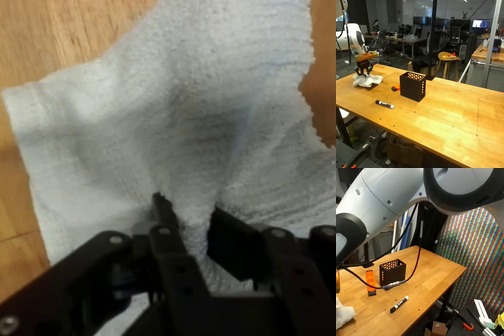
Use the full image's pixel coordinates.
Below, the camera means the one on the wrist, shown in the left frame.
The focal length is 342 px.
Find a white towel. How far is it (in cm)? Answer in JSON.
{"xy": [100, 135], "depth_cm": 17.8}
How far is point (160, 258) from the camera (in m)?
0.10
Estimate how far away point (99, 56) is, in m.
0.19
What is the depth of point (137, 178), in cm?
17.4
